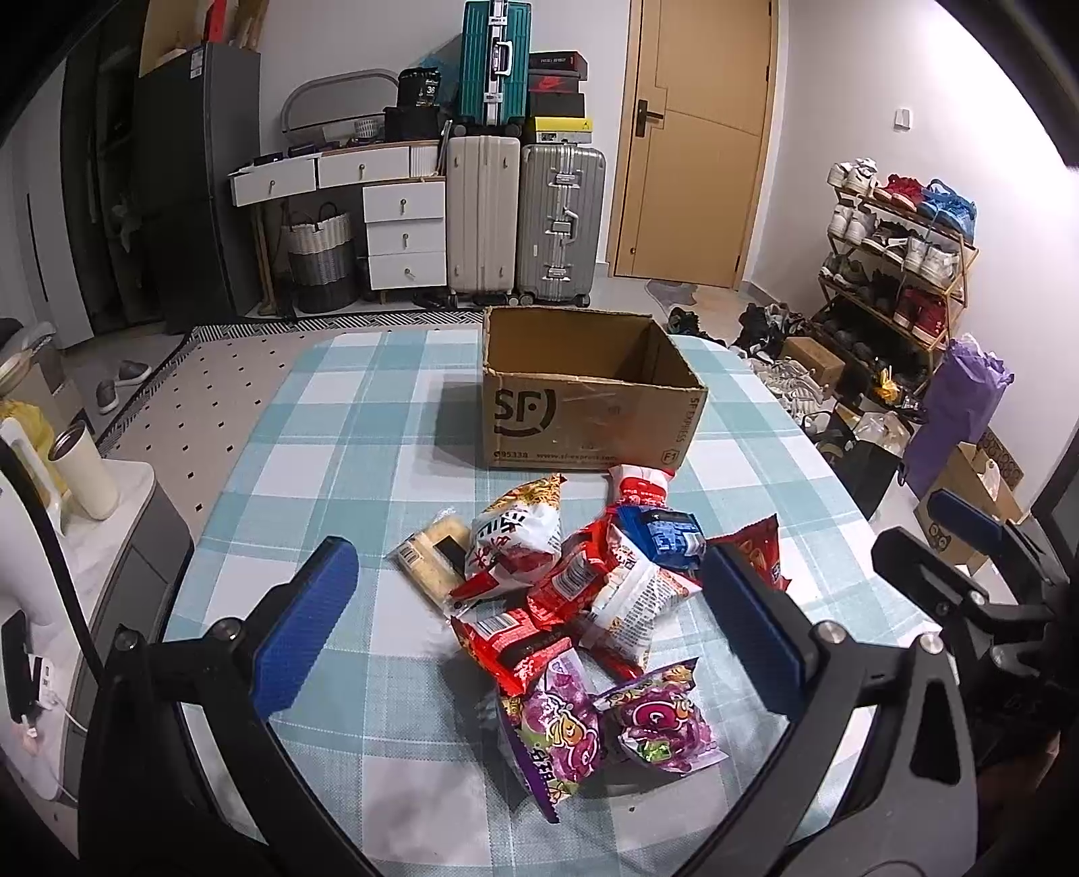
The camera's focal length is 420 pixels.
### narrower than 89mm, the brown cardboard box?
no

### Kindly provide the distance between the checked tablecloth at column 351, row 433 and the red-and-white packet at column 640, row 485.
308mm

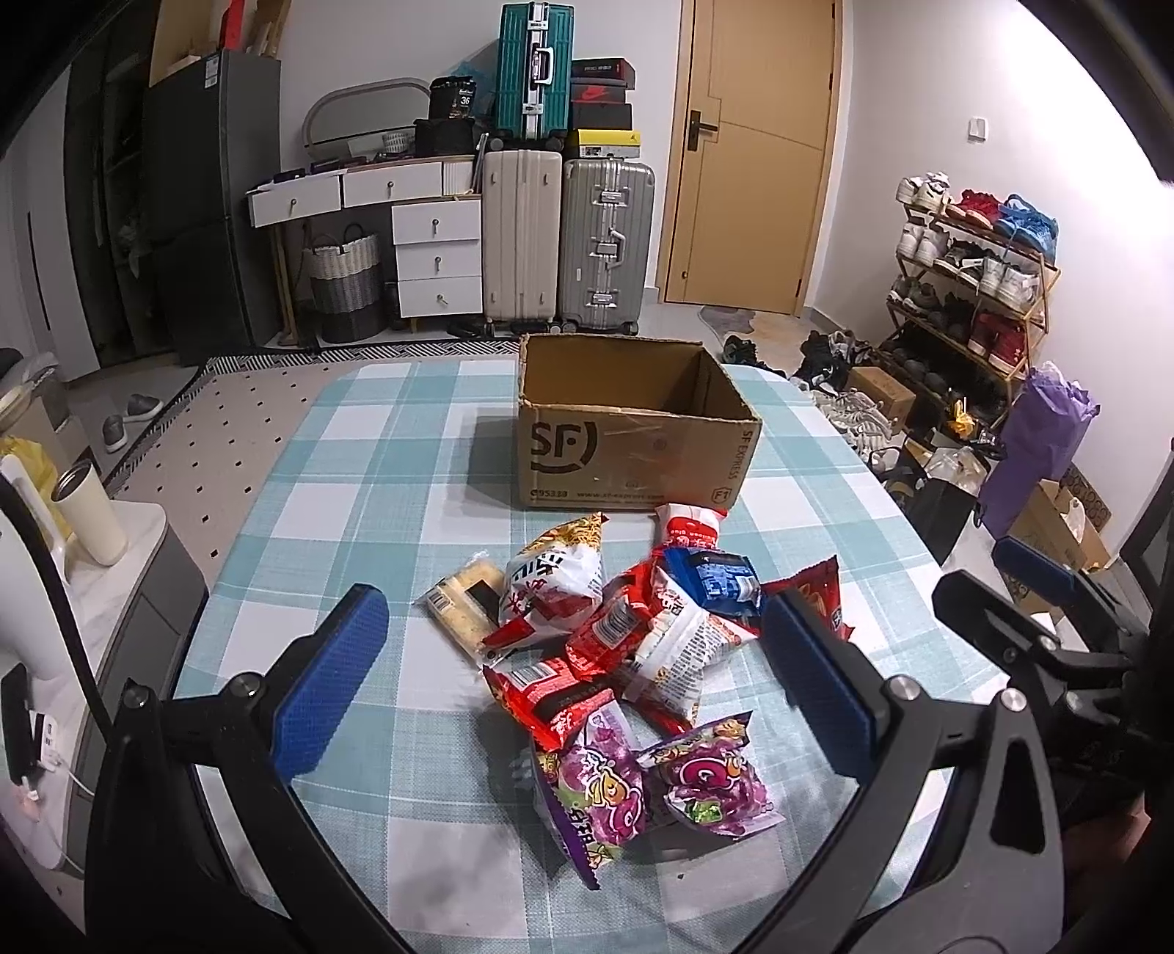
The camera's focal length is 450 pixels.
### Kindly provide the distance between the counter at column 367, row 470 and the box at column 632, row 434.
272mm

